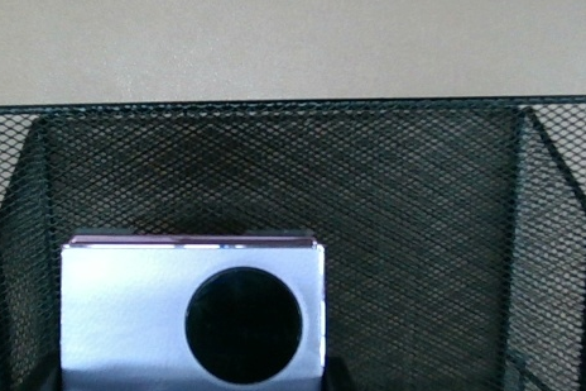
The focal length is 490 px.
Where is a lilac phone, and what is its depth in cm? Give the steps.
Pixel: (192, 361)
Edge pixels: (61, 365), (325, 365)
Apparent span = 325 − 61 = 264 px
Real span ≈ 7.4 cm
Distance = focal length × real span / apparent span = 490 × 7.4 / 264 = 13.7 cm
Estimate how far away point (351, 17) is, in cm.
24.1
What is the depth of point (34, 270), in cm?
23.8
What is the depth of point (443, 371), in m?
0.266
